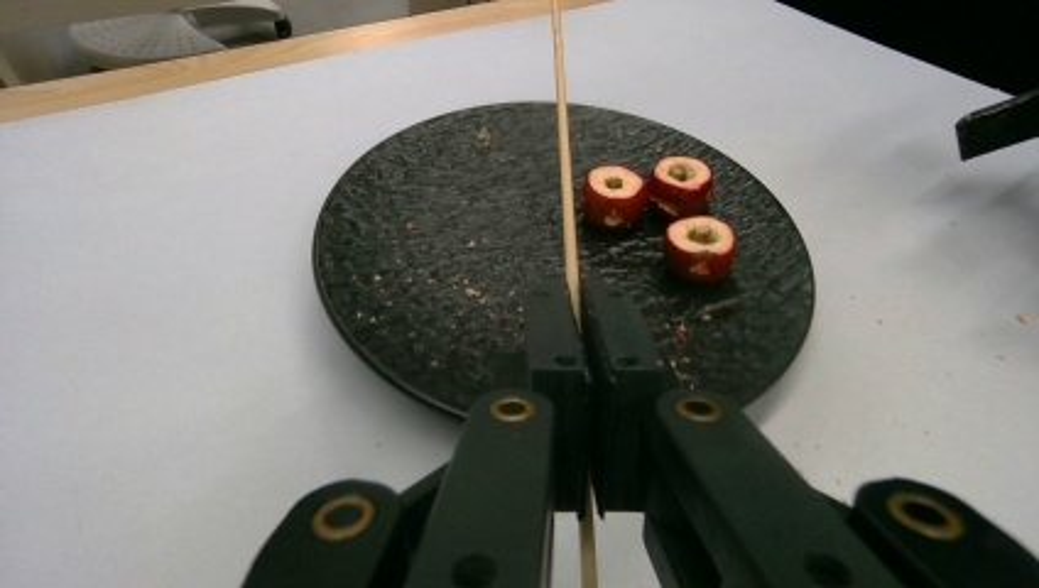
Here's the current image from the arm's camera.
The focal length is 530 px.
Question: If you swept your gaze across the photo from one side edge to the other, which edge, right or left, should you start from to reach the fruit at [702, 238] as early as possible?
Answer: right

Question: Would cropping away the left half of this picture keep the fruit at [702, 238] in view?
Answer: yes

